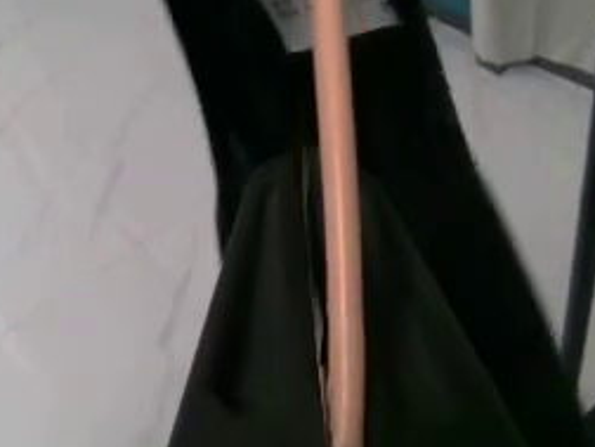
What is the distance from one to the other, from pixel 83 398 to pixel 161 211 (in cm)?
43.7

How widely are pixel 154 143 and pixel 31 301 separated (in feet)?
1.531

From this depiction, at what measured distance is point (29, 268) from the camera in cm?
155.1

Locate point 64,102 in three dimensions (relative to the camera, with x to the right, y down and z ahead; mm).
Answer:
(-594, -308, 1906)

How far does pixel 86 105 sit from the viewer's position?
1882 mm

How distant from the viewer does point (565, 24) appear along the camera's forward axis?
5.297 feet

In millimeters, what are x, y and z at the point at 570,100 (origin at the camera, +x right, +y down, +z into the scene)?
(567, -258, 1624)

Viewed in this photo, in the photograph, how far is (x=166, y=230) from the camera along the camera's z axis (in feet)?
5.114

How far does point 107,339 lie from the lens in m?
1.403

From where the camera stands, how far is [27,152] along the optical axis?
5.906 feet

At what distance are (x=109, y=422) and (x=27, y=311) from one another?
1.070 ft

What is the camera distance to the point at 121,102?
73.38 inches

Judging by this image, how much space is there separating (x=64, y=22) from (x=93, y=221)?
0.835m

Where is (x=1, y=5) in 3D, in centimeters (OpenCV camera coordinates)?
(-92.4, -67.8, 229.5)

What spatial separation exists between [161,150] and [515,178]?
0.767m

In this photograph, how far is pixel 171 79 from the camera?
188.7cm

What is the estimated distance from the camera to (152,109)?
1.822 meters

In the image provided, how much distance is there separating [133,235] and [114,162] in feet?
0.782
